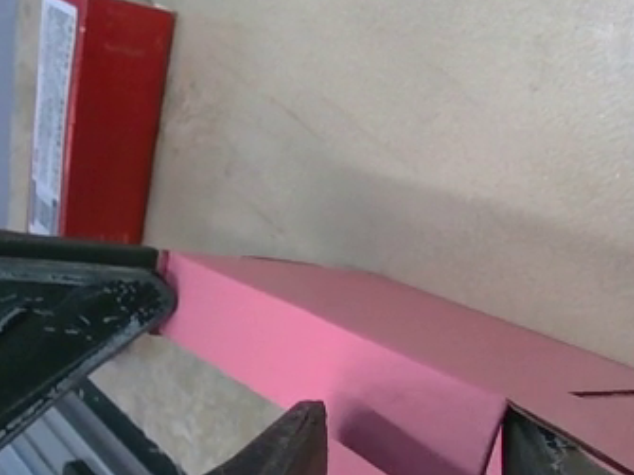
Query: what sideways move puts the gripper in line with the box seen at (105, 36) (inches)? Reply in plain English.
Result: About 5.4 inches left.
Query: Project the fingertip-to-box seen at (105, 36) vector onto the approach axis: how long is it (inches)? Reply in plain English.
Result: About 8.9 inches, forward only.
